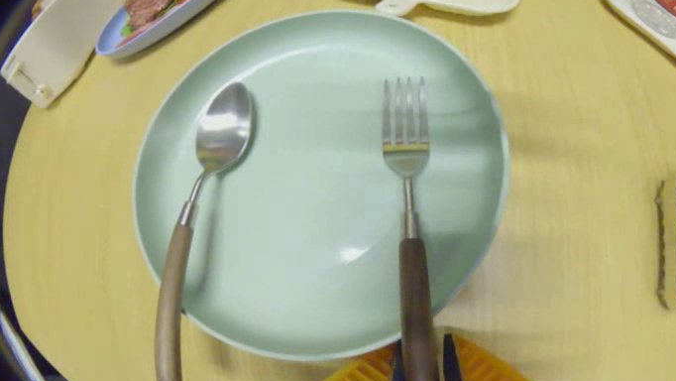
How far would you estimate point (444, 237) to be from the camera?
0.14 m

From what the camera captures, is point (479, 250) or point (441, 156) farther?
point (441, 156)

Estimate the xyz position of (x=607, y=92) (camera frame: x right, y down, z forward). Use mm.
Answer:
(175, -83, 150)

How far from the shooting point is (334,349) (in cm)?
12.6

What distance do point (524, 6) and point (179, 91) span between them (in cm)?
26.4

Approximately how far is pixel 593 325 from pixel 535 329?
0.04 metres

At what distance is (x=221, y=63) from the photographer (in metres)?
0.19

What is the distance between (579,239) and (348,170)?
0.13 meters

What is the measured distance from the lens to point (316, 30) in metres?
0.18

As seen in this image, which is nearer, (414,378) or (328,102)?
(414,378)

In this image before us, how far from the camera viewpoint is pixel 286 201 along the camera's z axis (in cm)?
17.0

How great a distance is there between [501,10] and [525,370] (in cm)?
26.6

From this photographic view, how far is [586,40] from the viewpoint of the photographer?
0.539 feet

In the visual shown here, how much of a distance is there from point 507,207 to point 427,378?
4.18 inches

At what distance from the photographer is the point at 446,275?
13.0cm

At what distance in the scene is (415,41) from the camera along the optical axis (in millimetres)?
162

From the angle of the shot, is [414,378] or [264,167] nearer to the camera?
[414,378]

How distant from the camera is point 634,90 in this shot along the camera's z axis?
145 mm

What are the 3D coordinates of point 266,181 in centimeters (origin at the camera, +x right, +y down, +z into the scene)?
(-4.1, -0.6, 17.6)

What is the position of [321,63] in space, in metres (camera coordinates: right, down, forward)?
(-0.015, -0.091, 0.188)

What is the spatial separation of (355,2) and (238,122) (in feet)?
0.47
